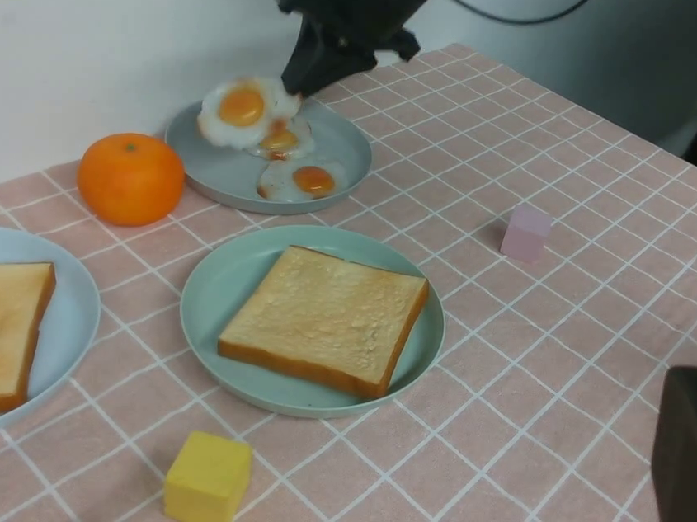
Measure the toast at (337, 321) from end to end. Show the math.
Real size ≈ 11.7 cm
Opposite edges: (251, 296), (405, 341)
Size in pixels = √((405 − 251)² + (341 − 296)²) = 160 px
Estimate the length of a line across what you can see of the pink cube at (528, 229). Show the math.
Real size ≈ 5.0 cm
Opposite edges: (518, 259), (535, 209)
Size in pixels = √((535 − 518)² + (259 − 209)²) = 53 px
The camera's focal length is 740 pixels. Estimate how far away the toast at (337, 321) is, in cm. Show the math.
Distance = focal length × real size / size in pixels = 740 × 11.7 / 160 = 54.1 cm
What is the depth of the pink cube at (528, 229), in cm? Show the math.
Distance = focal length × real size / size in pixels = 740 × 5.0 / 53 = 69.8 cm
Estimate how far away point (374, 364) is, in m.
0.526
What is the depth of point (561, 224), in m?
0.766
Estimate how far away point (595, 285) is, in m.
0.697
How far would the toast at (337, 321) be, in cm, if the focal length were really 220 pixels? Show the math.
Distance = focal length × real size / size in pixels = 220 × 11.7 / 160 = 16.1 cm
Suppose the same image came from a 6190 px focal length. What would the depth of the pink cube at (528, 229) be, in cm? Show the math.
Distance = focal length × real size / size in pixels = 6190 × 5.0 / 53 = 584.0 cm
